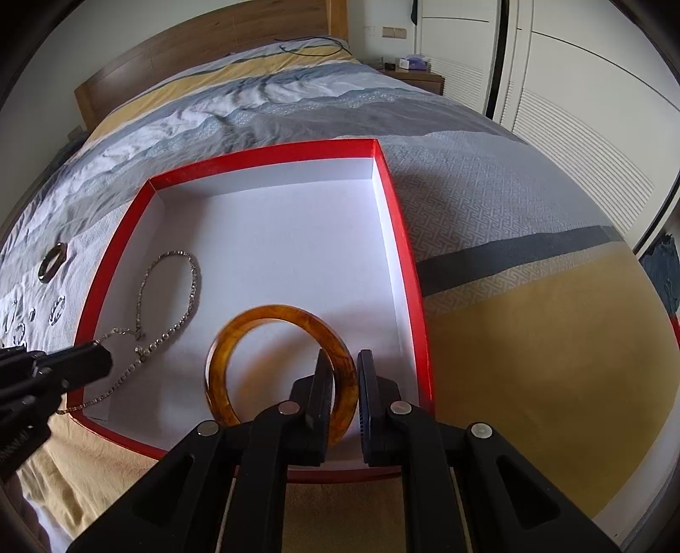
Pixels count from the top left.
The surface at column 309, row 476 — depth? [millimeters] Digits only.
71

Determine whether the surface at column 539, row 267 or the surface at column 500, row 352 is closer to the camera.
surface at column 500, row 352

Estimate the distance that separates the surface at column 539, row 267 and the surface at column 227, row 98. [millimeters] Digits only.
756

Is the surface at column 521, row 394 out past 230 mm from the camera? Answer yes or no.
no

